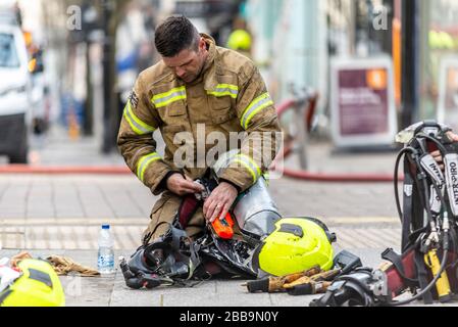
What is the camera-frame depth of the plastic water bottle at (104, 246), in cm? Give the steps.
Opposite edges: (106, 223), (105, 274)
Physical size parallel to the image plane ≈ 28.2 cm
Size in the image = √((106 − 105)² + (274 − 223)²) = 51 px
Focal length ≈ 2410 px
Depth = focal length × physical size / size in the image = 2410 × 28.2 / 51 = 1332.6 cm
